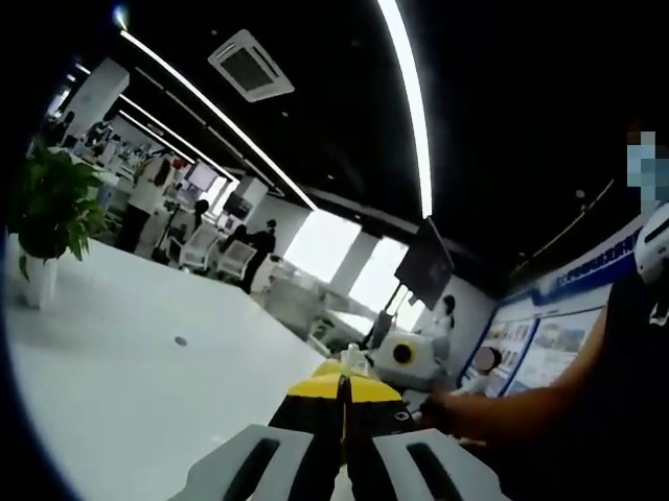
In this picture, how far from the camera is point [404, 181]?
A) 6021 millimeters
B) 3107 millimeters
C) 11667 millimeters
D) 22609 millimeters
B
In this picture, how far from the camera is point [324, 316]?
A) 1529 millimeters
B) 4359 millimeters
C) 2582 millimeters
C
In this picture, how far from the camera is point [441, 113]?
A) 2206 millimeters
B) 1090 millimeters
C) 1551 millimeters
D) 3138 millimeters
C
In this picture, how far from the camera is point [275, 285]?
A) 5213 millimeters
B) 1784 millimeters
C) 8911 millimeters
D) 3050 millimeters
B
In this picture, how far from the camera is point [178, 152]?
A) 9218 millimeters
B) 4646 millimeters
B
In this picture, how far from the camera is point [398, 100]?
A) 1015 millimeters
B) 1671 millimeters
B
